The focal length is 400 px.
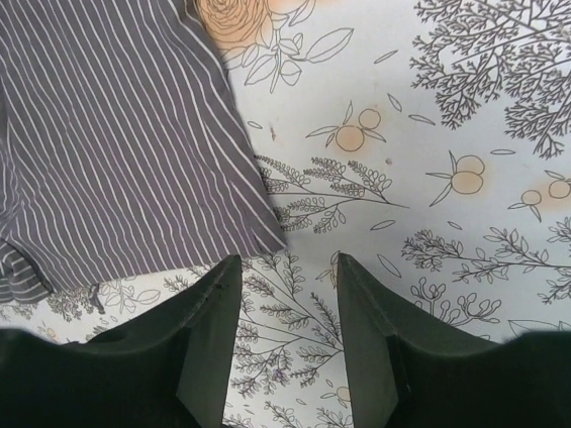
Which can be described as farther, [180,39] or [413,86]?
[180,39]

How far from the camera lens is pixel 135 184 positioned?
0.212 meters

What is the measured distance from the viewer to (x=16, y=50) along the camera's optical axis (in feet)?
0.707

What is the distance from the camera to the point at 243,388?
0.752ft

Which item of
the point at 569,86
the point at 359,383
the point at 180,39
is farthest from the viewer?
the point at 180,39

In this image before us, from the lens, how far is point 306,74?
0.158 metres

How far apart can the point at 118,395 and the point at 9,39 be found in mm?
238

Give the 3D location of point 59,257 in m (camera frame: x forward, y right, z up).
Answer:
(0.248, -0.141, -0.027)

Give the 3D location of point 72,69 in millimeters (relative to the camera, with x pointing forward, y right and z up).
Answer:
(205, -110, 75)

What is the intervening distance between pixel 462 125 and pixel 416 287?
0.069 meters

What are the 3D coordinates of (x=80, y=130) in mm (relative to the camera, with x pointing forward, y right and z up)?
(216, -111, 45)

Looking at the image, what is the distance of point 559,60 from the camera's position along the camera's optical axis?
0.408 feet

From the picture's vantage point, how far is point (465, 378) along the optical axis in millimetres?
45

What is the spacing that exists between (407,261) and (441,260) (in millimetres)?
13

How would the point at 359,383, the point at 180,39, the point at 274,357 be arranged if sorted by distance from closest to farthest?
the point at 359,383, the point at 180,39, the point at 274,357

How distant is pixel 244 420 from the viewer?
0.238 metres

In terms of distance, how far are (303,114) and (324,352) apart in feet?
0.382

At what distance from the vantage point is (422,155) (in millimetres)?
150

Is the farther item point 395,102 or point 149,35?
point 149,35

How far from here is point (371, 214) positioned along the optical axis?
0.544 ft

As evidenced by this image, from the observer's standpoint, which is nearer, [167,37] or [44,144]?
[167,37]

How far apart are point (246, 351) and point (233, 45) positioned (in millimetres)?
156

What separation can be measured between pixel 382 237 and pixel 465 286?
3.8cm
